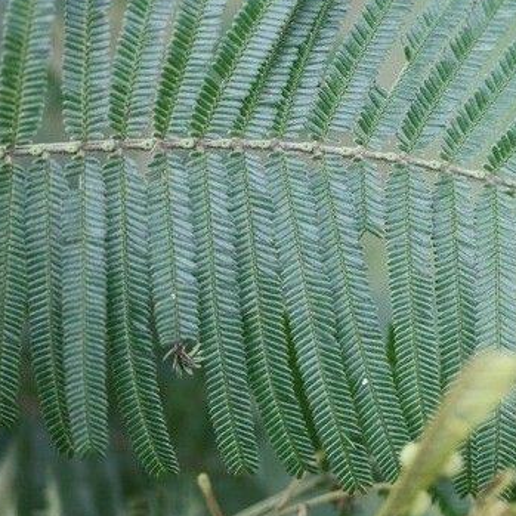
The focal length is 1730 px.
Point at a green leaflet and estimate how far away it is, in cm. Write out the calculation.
Pixel: (314, 318)
Edges: (281, 155), (349, 487)
Apparent span = √((349 - 281)² + (487 - 155)²) = 339 px
Real span ≈ 3.9 cm
Depth = focal length · real span / apparent span = 1730 · 3.9 / 339 = 19.9 cm
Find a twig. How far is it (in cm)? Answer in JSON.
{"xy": [212, 503], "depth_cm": 21.2}
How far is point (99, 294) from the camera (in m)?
0.201
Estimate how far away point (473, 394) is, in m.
0.156
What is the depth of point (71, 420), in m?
0.202
